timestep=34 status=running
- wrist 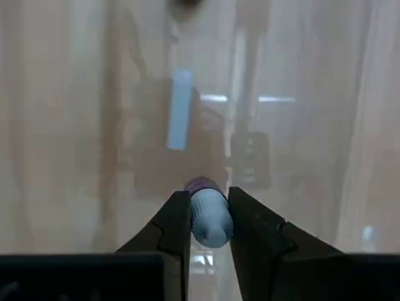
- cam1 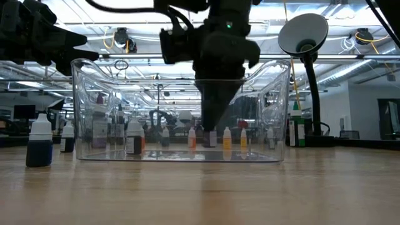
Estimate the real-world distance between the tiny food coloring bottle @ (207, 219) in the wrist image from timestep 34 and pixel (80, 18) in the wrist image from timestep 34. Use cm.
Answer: Estimated: 11cm.
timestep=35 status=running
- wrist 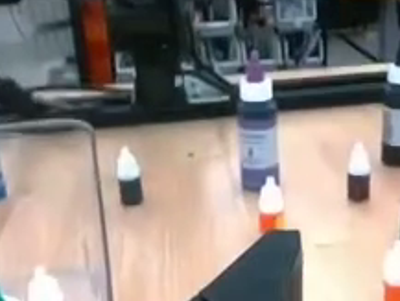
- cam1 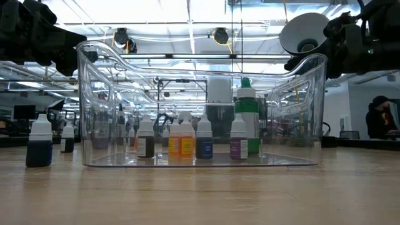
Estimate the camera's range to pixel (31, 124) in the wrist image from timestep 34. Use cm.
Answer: It's roughly 13cm from the lens.
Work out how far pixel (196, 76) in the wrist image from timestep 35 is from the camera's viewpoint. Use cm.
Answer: The depth is 75cm.
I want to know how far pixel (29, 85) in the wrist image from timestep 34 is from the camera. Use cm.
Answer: 13cm.
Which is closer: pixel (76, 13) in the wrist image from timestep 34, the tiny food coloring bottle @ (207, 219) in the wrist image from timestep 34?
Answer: That would be the tiny food coloring bottle @ (207, 219) in the wrist image from timestep 34.
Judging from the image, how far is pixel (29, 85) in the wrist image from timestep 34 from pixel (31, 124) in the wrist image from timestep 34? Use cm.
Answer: Looks like 2cm.
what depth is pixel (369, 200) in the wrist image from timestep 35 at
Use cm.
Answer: About 49cm from the camera.
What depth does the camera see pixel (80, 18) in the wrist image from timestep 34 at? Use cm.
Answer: Roughly 12cm.
